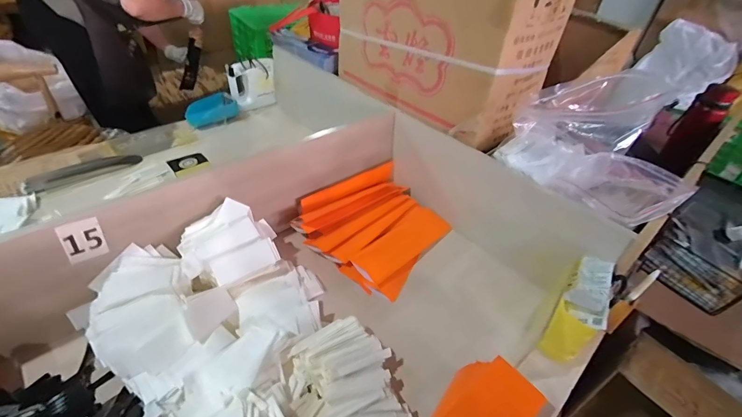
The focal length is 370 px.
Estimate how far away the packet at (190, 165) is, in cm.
89.1
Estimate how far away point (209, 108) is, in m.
1.123
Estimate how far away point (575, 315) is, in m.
0.589
